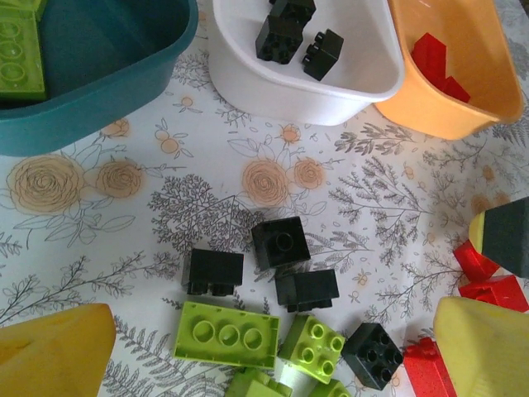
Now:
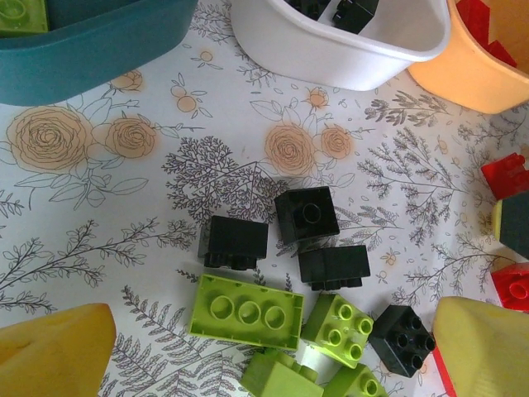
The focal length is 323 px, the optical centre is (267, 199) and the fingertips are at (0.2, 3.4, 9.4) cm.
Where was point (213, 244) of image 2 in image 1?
[194, 275]
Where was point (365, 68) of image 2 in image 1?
[330, 107]
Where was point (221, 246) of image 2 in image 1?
[200, 276]
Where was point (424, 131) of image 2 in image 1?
[391, 158]
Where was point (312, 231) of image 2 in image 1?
[284, 258]
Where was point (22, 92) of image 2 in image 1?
[22, 145]
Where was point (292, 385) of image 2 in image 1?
out of view
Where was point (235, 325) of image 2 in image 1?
[217, 347]
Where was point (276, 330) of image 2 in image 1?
[254, 350]
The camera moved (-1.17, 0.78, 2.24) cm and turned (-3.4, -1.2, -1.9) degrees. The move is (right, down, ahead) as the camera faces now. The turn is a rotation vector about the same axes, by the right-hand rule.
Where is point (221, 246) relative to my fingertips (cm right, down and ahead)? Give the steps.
In image 1: (200, 276)
Lens distortion: small
Corrected for the turn = (200, 276) rotated by (3.4, 1.2, 1.9) degrees = (206, 254)
Parallax in x = 206 − 221 = -15 px
Pixels from centre = 206 − 267 = -61 px
Depth = (focal length × move right − pixels from centre × move ahead) / parallax = (323 × (-1.17) − (-61) × 2.24) / (-15) = (-377.91 − (-136.64)) / (-15) = -241.27 / (-15) = 16.1 cm
Right of the camera = (x − centre x) × depth / focal length = (221 − 267) × 16.1 / 323 = -2.3 cm
Down from the camera = (y − centre y) × depth / focal length = (246 − 199) × 16.1 / 323 = 2.3 cm
Offset = (right, down, depth) − fingertips = (-2.3, 2.3, 16.1) − (0.2, 3.4, 9.4) = (-2.5, -1.1, 6.7) cm
Between the fingers? no
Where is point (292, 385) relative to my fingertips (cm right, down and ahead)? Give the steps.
In image 1: out of view, so can't triangulate
Depth ≈ 15.9 cm
Right of the camera = (x − centre x) × depth / focal length = (292 − 267) × 15.9 / 323 = 1.2 cm
Down from the camera = (y − centre y) × depth / focal length = (385 − 199) × 15.9 / 323 = 9.2 cm
Offset = (right, down, depth) − fingertips = (1.2, 9.2, 15.9) − (0.2, 3.4, 9.4) = (1.0, 5.8, 6.5) cm
Between the fingers? no
